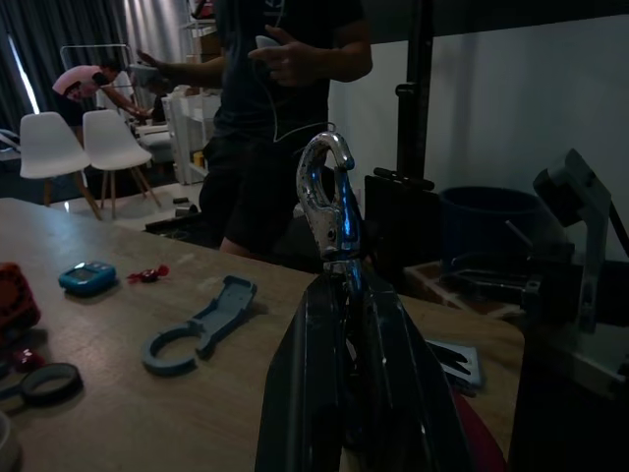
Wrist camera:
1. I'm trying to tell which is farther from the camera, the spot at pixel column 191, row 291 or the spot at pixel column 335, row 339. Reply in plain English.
As for the spot at pixel column 191, row 291 and the spot at pixel column 335, row 339, the farther away is the spot at pixel column 191, row 291.
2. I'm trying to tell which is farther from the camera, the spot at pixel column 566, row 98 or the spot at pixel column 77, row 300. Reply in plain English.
As for the spot at pixel column 566, row 98 and the spot at pixel column 77, row 300, the farther away is the spot at pixel column 566, row 98.
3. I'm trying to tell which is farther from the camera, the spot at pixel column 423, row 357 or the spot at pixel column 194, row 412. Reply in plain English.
As for the spot at pixel column 423, row 357 and the spot at pixel column 194, row 412, the farther away is the spot at pixel column 194, row 412.
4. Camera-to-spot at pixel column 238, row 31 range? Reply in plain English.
The distance between the lens and the spot at pixel column 238, row 31 is 35.6 in.
